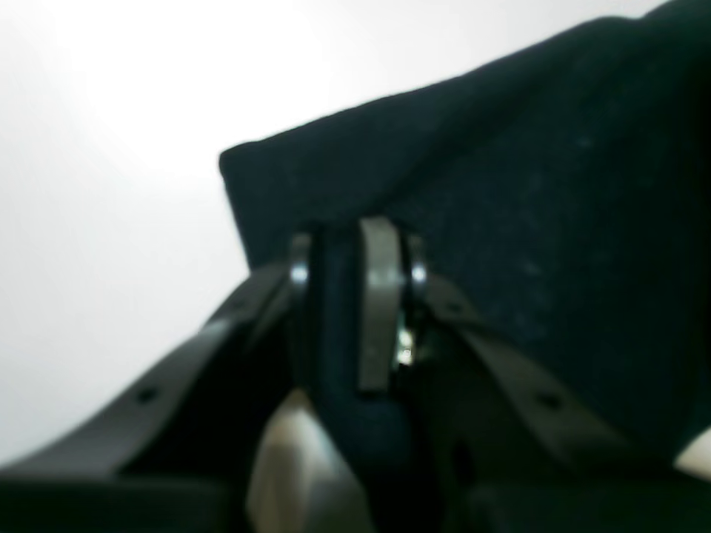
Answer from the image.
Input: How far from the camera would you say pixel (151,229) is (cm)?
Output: About 11.8 cm.
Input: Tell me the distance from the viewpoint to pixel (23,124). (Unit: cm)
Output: About 10.9 cm.
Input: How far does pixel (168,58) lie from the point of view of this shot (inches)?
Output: About 4.6 in.
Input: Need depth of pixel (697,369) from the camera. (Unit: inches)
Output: About 6.1 in.
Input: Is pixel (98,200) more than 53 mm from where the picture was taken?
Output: Yep.
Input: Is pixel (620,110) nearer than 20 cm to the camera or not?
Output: Yep.
